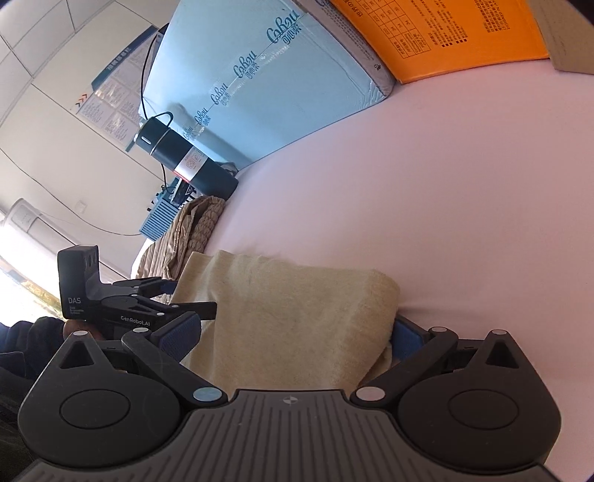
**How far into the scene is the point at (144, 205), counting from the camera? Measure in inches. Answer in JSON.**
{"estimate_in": 87}

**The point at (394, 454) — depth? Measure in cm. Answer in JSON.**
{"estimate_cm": 4}

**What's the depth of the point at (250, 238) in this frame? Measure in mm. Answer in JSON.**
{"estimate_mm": 344}

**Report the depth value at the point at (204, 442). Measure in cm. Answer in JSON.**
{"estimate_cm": 4}

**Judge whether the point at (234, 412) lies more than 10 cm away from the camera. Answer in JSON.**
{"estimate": false}

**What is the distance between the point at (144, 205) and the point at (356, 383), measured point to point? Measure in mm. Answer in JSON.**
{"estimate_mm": 2503}

